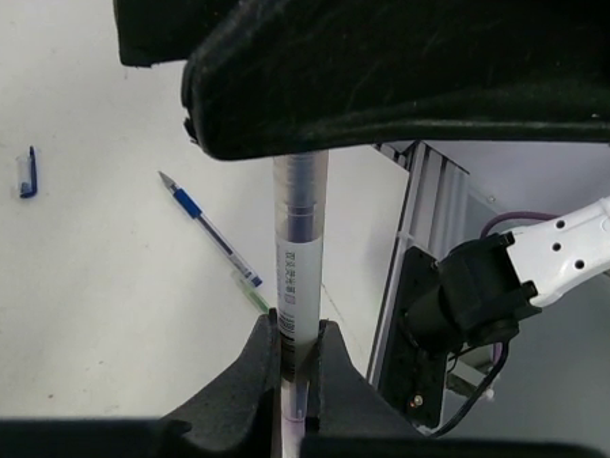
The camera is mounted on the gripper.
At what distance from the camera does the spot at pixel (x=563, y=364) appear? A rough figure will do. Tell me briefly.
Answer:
The range from the camera to the spot at pixel (x=563, y=364) is 65 cm.
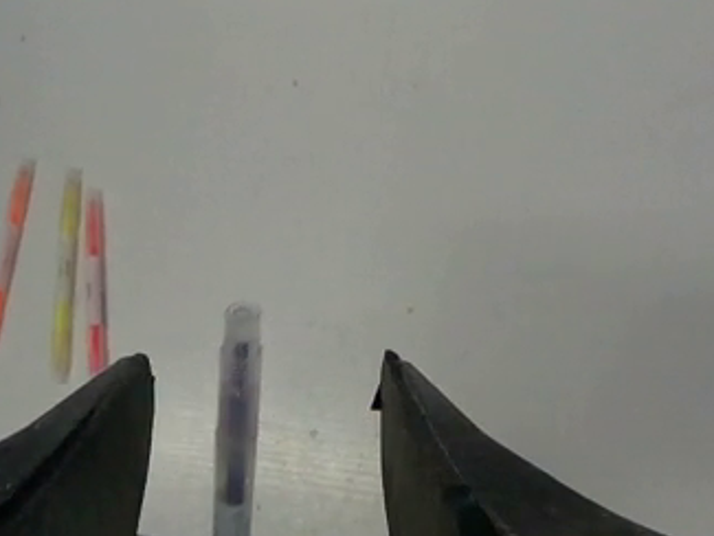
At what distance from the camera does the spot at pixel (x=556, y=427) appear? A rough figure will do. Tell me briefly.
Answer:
The range from the camera to the spot at pixel (x=556, y=427) is 47 cm.
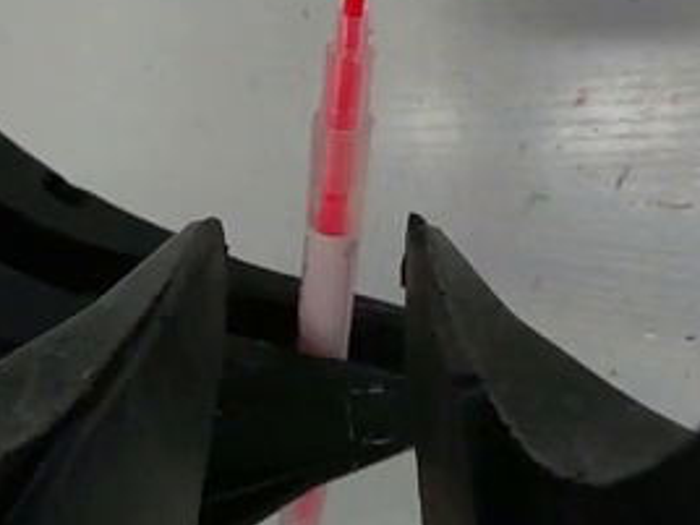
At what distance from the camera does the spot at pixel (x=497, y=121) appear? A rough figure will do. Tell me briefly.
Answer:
The range from the camera to the spot at pixel (x=497, y=121) is 33 cm.
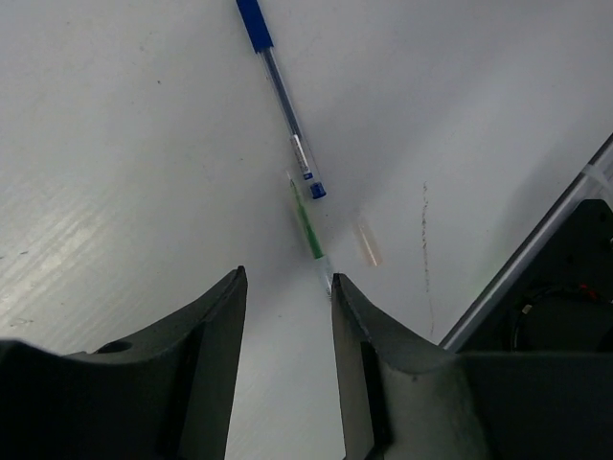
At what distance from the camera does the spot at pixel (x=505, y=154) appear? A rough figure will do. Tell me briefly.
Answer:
The range from the camera to the spot at pixel (x=505, y=154) is 25 cm.
